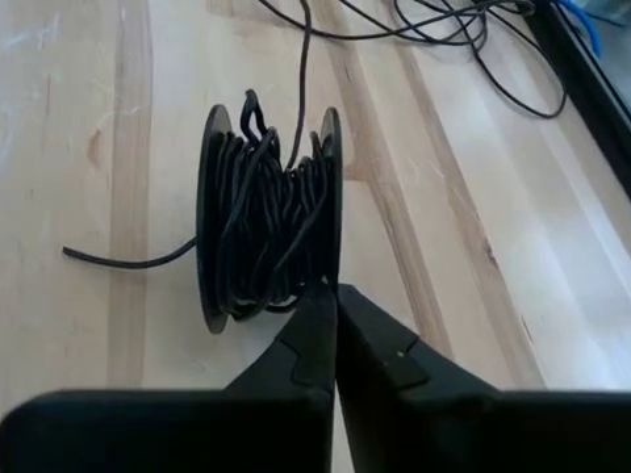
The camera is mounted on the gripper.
Query: What distance is the spot at <481, 34> from the camera at, in mm?
Result: approx. 315 mm
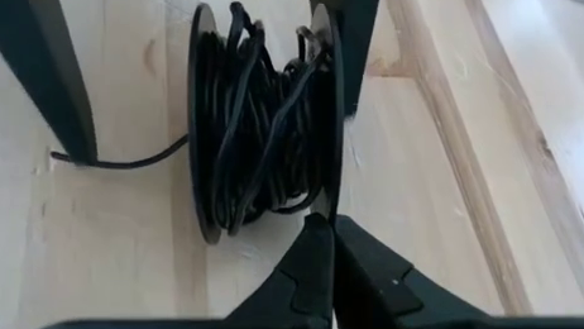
Query: What distance is the spot at <277, 142> from the camera at, in mm?
Result: approx. 106 mm
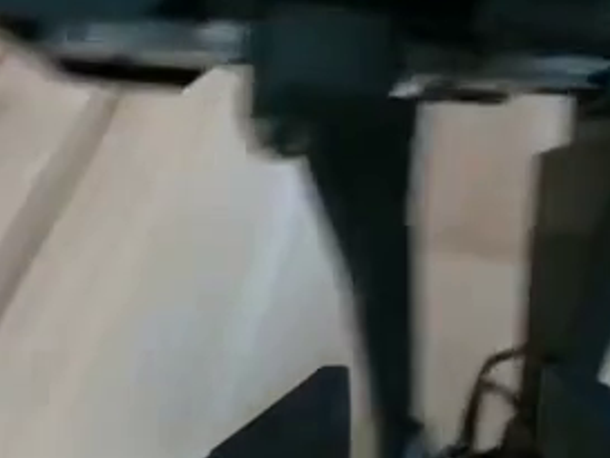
Query: What distance is the spot at <401, 56> from the camera at, in mm?
Result: approx. 123 mm
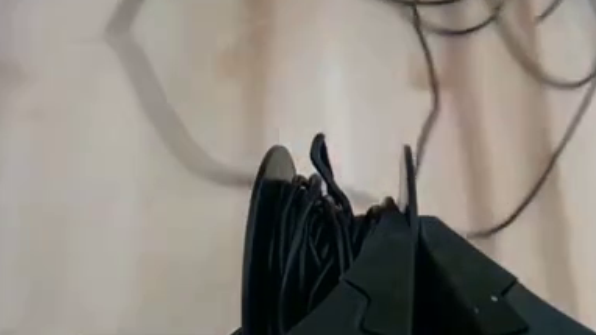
Query: What distance is the spot at <83, 200> from the camera at, in mm?
Result: approx. 220 mm
